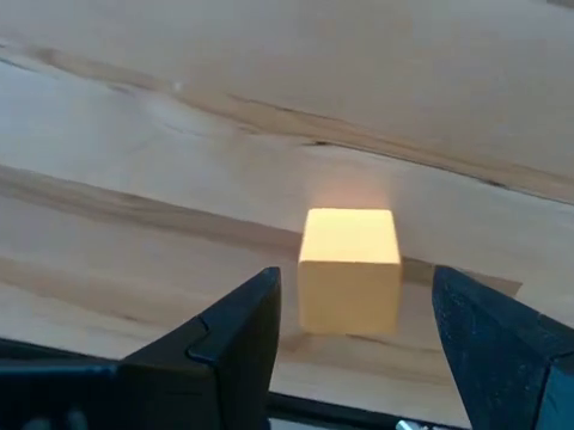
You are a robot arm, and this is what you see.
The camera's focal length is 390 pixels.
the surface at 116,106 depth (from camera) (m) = 0.128
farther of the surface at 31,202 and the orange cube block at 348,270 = surface at 31,202
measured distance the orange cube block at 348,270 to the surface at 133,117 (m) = 0.083
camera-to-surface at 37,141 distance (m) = 0.137
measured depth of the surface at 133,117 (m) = 0.129
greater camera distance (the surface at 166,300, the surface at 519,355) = surface at 166,300
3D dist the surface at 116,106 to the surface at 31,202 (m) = 0.055
